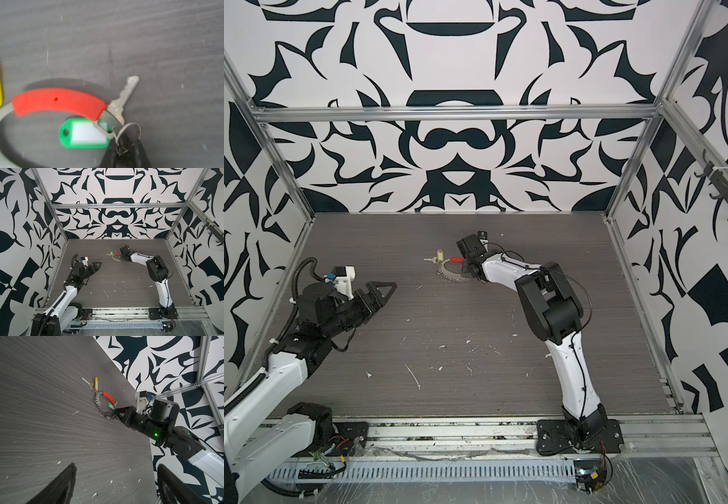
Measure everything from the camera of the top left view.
From the camera, how far is the red sleeve near 58,100? Measure in inches.
4.2 inches

Tell me how far into the scene the spot at 89,80 sits, measured from the camera. Measure in inches.
4.5 inches

Camera distance of the spot at 111,17? Measure in inches.
4.5 inches

What is the depth value of the green key near 84,135? Measure in inches.
4.1 inches

Is the distance from the camera to the spot at 39,137 greater than the distance to the spot at 199,58? Reply YES or NO.
YES

How far away does the spot at 173,15 sit from the point where this was shot? Measure in inches.
4.0 inches

Guess how far the spot at 184,149 is from the lens. Measure in inches.
3.6 inches

